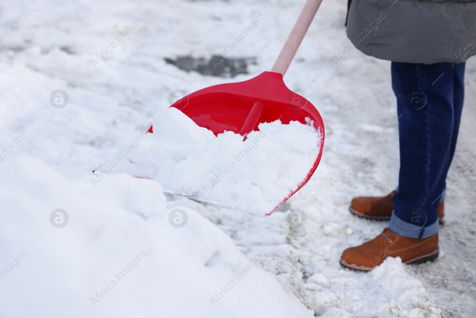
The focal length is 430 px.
Width across the red shovel blade near (250, 108), please.
0.382 m

Compute the real length of the boot sole near (408, 262).
0.267 m

